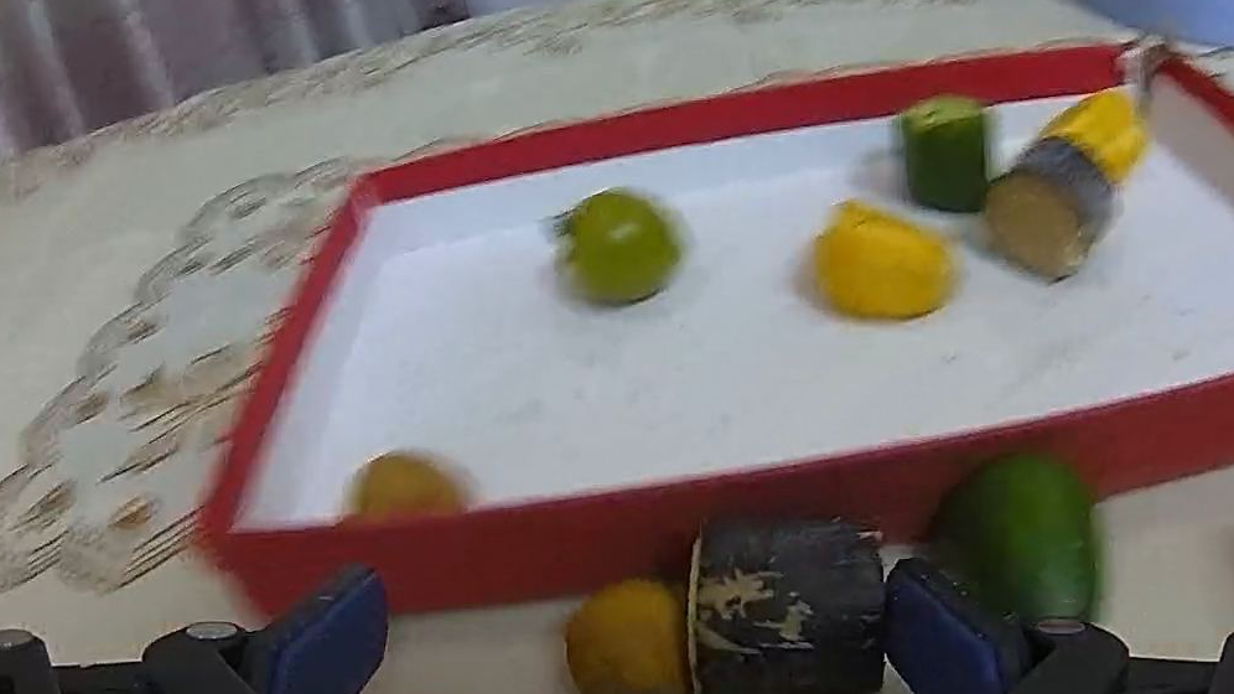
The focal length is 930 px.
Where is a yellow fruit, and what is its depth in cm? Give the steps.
Pixel: (879, 267)
Edge pixels: (815, 242), (947, 296)
Apparent span = sqrt((947 - 815)**2 + (296 - 242)**2) = 143 px
Real span ~ 4.1 cm
Distance = focal length * real span / apparent span = 930 * 4.1 / 143 = 26.7 cm
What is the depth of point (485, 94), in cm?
49.3
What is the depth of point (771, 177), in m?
0.34
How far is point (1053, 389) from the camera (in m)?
0.22
